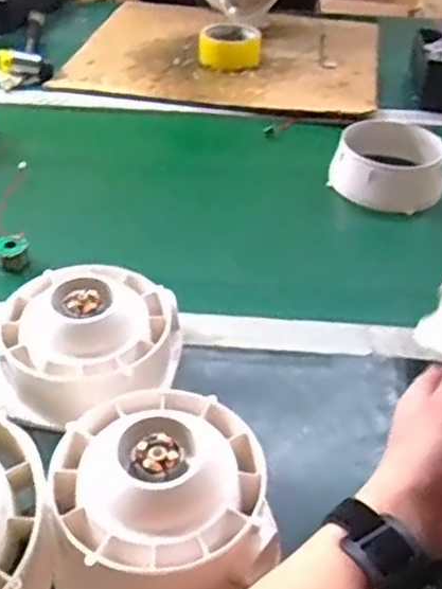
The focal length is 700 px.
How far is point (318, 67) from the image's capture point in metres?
1.053

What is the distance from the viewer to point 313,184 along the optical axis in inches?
31.85

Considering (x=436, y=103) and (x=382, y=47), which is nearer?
(x=436, y=103)

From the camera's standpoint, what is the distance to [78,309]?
1.696ft

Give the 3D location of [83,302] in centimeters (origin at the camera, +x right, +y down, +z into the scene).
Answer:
(-10.2, 0.6, 52.1)

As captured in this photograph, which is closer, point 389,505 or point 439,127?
point 389,505

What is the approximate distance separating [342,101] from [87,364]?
60.3 cm

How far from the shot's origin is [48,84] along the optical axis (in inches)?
37.97

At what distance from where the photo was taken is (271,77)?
39.20 inches

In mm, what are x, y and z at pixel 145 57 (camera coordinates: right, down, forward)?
(-115, -362, 1052)

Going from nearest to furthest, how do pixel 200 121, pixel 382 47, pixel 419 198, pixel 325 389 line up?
pixel 325 389 < pixel 419 198 < pixel 200 121 < pixel 382 47

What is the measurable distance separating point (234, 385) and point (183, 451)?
13.0 cm

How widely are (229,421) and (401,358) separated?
18.0 centimetres

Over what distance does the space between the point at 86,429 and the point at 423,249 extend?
0.443 meters

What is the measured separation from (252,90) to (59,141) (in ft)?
0.951

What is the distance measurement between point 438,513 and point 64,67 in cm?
82.3

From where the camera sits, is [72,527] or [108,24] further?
[108,24]

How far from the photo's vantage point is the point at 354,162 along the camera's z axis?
76.5 centimetres

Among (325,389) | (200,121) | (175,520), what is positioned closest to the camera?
(175,520)

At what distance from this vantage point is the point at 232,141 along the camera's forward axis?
34.68 inches

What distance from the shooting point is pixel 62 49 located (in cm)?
105.5

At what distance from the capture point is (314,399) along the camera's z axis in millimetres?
561

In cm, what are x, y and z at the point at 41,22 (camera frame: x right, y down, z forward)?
(-29.9, -45.4, 114.1)
